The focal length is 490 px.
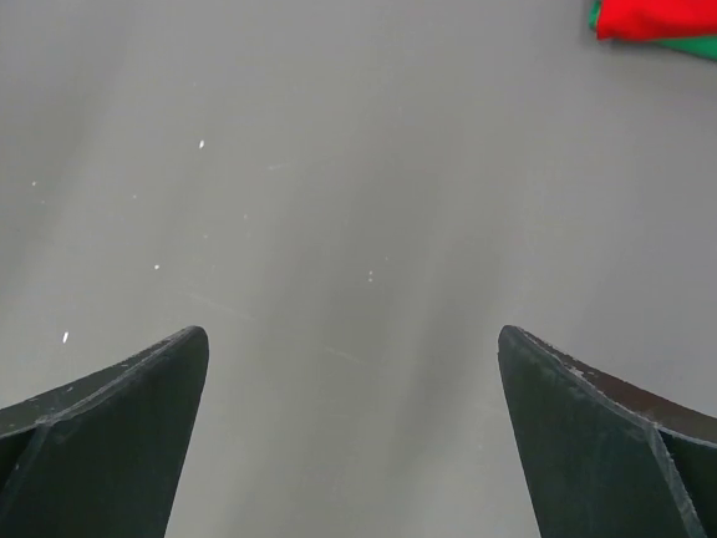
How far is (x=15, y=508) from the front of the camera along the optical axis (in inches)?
2.60

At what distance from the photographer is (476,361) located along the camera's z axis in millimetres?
323

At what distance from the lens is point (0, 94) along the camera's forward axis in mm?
452

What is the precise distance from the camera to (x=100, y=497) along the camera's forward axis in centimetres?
8.8

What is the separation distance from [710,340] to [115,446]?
343 millimetres

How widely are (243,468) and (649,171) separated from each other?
13.68 inches

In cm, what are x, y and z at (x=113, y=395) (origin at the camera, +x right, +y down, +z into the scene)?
(-4.6, 2.4, 9.2)

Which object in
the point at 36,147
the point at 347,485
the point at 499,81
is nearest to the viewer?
the point at 347,485

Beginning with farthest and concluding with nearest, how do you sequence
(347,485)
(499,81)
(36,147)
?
(36,147)
(499,81)
(347,485)

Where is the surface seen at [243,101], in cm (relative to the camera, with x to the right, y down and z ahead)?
(-9.5, -13.8, 40.3)

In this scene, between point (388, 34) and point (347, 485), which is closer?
point (347, 485)

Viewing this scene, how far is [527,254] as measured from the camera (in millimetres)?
334

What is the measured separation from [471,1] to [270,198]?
225mm

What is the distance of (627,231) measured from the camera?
327 mm

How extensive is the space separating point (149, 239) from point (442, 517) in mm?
294

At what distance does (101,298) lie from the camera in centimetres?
38.2

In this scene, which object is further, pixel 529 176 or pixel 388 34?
pixel 388 34

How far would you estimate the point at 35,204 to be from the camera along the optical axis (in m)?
0.41

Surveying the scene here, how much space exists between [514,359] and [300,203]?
10.36 inches

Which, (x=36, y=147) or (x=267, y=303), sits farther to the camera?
(x=36, y=147)

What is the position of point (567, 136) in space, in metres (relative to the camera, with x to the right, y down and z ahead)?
(0.151, -0.096, 0.349)

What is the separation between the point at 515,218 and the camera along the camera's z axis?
34.2 centimetres

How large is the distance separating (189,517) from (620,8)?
1.486ft
